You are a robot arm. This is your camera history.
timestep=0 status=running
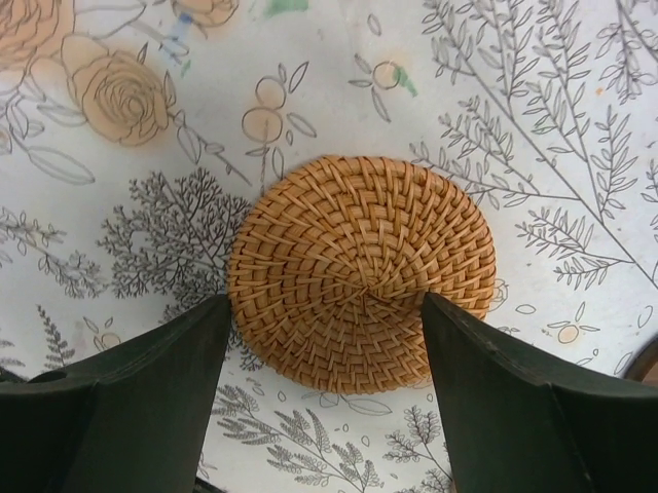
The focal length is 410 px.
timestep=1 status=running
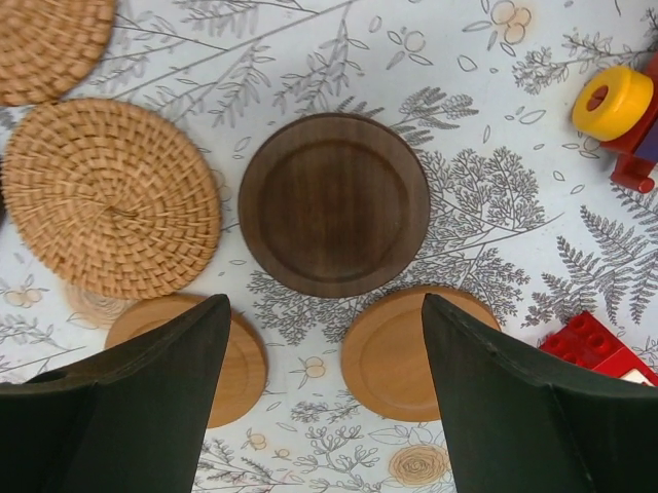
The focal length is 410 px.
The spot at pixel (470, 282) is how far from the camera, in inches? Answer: 8.3 inches.
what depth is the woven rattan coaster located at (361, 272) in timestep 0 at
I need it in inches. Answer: 5.7 inches.
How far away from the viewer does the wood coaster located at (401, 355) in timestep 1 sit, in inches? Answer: 8.8 inches.
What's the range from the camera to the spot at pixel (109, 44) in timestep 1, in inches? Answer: 6.5 inches.
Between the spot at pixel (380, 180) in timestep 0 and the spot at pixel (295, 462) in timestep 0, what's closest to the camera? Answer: The spot at pixel (380, 180) in timestep 0.
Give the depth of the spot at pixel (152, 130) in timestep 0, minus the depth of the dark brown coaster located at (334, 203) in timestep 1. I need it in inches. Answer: -2.4 inches.
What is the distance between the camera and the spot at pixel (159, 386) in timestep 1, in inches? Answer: 3.5 inches.
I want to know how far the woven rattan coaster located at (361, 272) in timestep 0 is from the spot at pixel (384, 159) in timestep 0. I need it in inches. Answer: 1.6 inches.
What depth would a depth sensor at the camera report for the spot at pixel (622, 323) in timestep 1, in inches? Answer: 8.8 inches.
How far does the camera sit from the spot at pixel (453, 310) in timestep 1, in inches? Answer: 4.8 inches.
